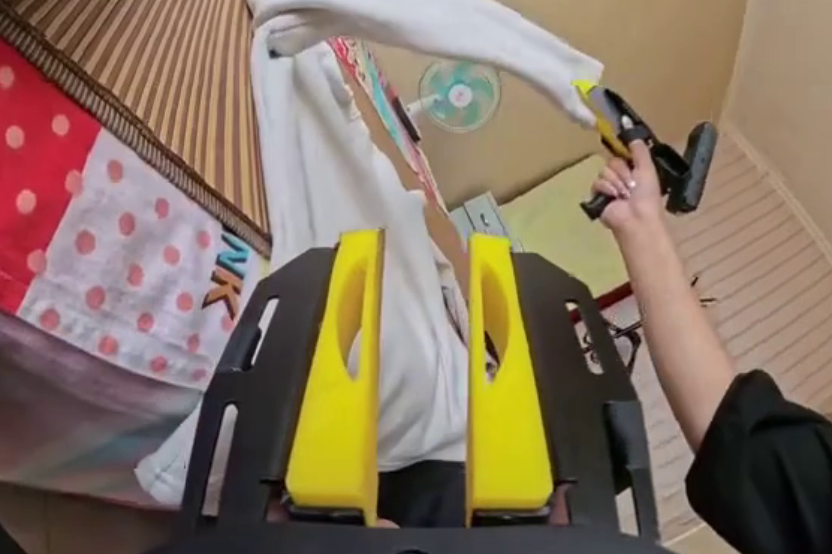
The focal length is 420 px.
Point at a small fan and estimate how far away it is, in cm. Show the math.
Pixel: (457, 96)
Opposite edges: (421, 81), (495, 109)
Size in pixels = √((495 − 421)² + (109 − 81)²) = 79 px
Actual size ≈ 38.7 cm
Depth = focal length × actual size / size in pixels = 420 × 38.7 / 79 = 205.7 cm
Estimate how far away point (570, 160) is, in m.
3.063
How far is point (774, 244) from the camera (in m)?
2.633
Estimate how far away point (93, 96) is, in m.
0.148
